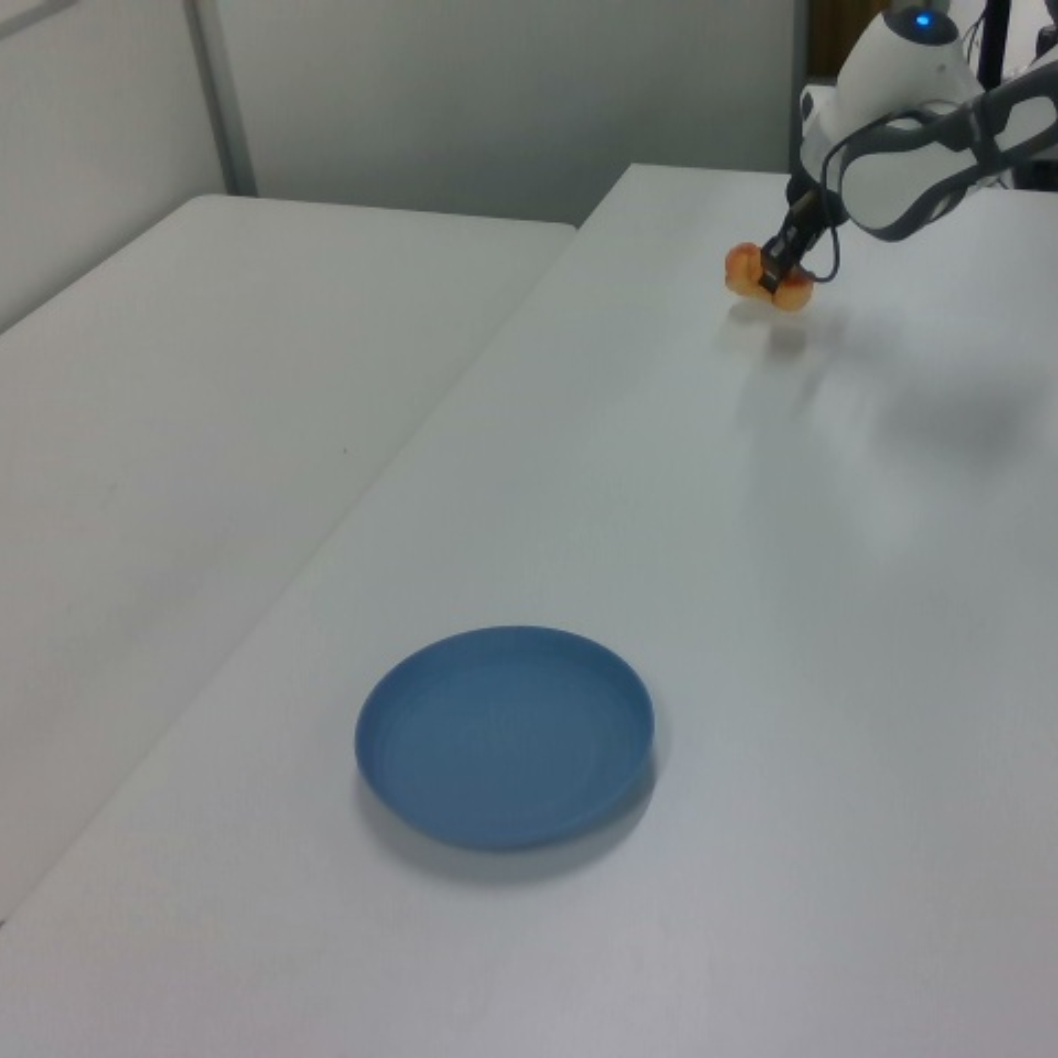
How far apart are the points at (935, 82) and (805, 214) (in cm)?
20.6
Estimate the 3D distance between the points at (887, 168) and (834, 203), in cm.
18.9
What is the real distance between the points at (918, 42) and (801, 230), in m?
0.245
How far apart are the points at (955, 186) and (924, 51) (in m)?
0.144
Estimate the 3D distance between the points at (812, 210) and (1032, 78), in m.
0.332
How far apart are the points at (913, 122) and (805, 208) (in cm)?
19.2
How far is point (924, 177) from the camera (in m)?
1.162
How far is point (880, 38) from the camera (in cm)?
121.9
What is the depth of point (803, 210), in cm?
138.7
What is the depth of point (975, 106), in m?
1.113
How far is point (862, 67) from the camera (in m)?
1.242
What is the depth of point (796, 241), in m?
1.417
